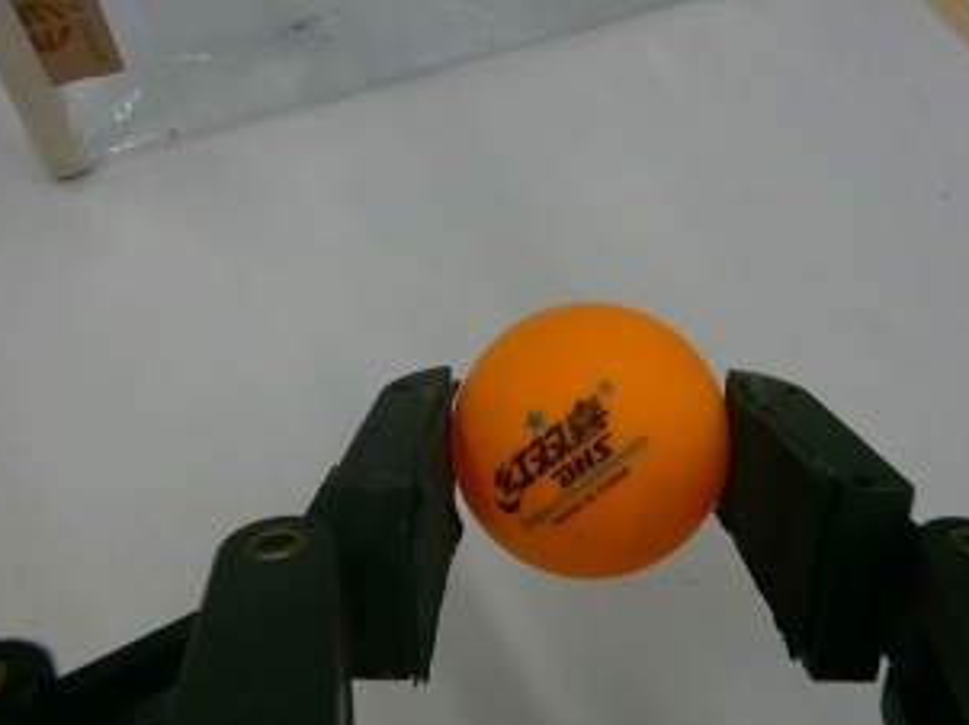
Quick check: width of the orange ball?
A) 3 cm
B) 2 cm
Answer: A)
